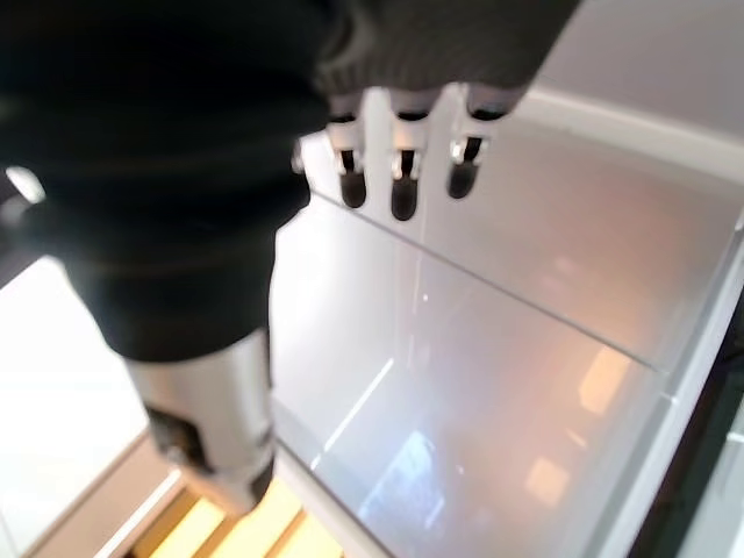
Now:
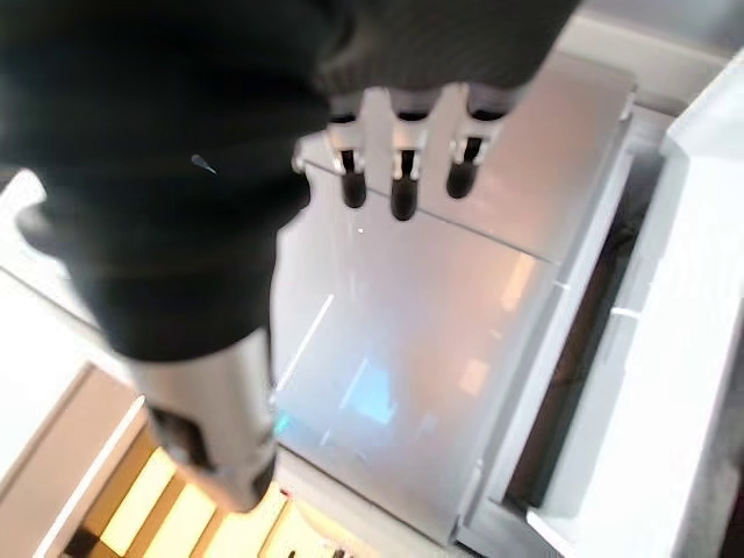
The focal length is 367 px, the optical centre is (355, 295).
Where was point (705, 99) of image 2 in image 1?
out of view
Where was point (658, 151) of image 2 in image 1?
out of view
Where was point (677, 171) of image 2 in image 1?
out of view
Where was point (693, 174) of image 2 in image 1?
out of view
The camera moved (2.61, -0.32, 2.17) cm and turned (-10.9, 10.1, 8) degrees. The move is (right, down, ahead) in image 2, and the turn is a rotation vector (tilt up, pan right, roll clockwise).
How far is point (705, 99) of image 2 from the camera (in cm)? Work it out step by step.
Same point in image 1: out of view, so can't triangulate
Depth ≈ 45.9 cm
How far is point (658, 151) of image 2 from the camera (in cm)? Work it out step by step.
Same point in image 1: out of view, so can't triangulate
Depth ≈ 55.3 cm
